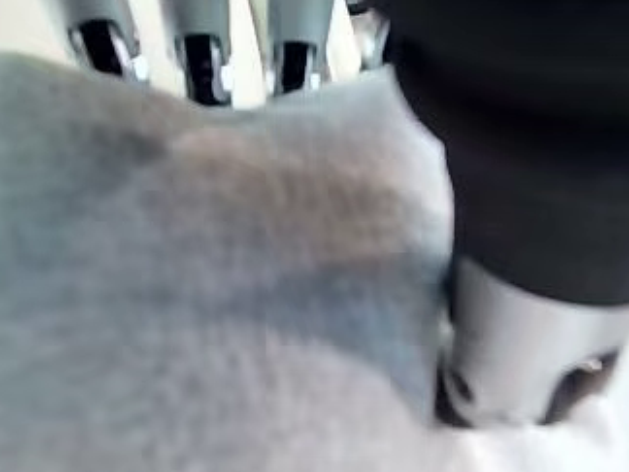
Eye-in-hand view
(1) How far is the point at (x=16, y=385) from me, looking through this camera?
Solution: ~2.6 inches.
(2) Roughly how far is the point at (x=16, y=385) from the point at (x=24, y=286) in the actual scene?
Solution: ~0.5 inches.
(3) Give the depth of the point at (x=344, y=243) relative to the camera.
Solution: ~3.4 inches.
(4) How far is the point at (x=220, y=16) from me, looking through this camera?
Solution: ~6.2 inches.
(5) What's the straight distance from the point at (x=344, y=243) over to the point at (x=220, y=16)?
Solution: ~3.8 inches.
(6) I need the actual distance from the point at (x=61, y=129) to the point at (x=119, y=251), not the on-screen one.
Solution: ~0.8 inches.
